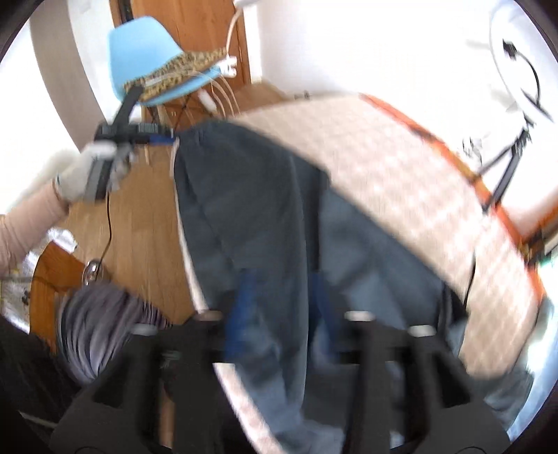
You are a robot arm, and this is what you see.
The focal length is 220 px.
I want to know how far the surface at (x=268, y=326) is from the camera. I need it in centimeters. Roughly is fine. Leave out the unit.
22
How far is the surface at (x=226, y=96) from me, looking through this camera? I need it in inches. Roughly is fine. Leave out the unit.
51
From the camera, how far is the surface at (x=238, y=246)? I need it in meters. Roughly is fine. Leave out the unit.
0.28
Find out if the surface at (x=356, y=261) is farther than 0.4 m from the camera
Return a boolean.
False
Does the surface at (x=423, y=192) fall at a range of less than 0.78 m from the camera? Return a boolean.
True
